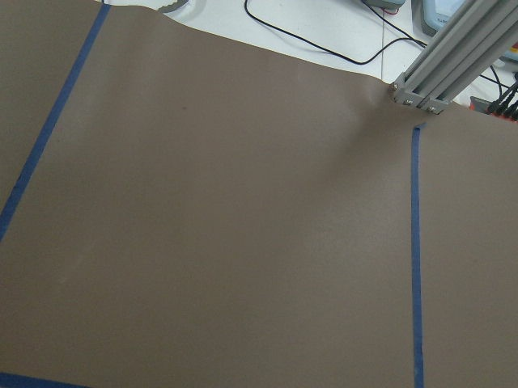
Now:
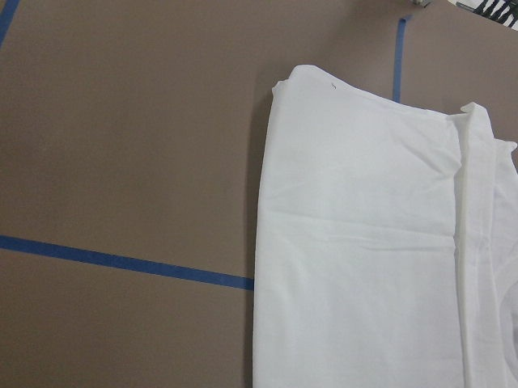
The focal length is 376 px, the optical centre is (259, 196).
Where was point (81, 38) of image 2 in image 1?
[103, 169]
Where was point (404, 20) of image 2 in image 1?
[418, 128]
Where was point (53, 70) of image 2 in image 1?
[75, 203]
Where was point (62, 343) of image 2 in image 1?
out of view
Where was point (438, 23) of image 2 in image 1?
[453, 129]
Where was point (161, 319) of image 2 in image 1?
out of view
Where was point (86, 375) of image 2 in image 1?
out of view
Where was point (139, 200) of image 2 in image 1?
[151, 336]
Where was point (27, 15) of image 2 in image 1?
[54, 150]
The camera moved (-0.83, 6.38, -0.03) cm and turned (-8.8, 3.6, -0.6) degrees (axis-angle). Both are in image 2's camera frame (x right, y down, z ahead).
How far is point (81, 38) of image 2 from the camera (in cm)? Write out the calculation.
Same point in image 1: (103, 169)
Lens distortion: small
Without the rotation = (103, 169) rotated by (8.8, -3.6, 0.6) degrees = (71, 106)
Shift in y = 106 - 38 = 68 px
Pixels from centre = 106 - 196 = -90 px
Depth = (focal length * move down - pixels from centre * move ahead) / shift = (376 * 6.38 - (-90) * (-0.03)) / 68 = (2398.88 - 2.7) / 68 = 2396.18 / 68 = 35.2 cm
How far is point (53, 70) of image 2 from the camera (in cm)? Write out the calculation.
Same point in image 1: (75, 203)
Lens distortion: small
Without the rotation = (75, 203) rotated by (8.8, -3.6, 0.6) degrees = (43, 142)
Shift in y = 142 - 70 = 72 px
Pixels from centre = 142 - 196 = -54 px
Depth = (focal length * move down - pixels from centre * move ahead) / shift = (376 * 6.38 - (-54) * (-0.03)) / 72 = (2398.88 - 1.62) / 72 = 2397.26 / 72 = 33.3 cm
